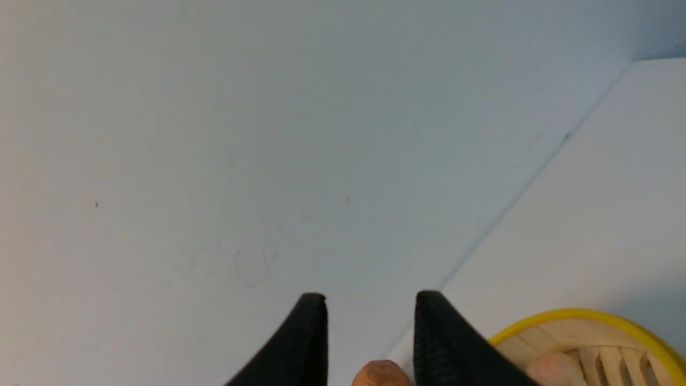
Operator: How far away does the surface at (413, 46) sit from the point where this was shot? [metres]
Robot: 0.534 metres.
Operator: How far away does the surface at (273, 45) sit from the point where this was shot? [metres]
Robot: 0.501 metres.
Operator: How far away does the surface at (442, 262) sit from the point where this was shot? [metres]
Robot: 0.605 metres.
Operator: How far away does the surface at (341, 220) sit from the point where this was shot? [metres]
Robot: 0.583 metres.
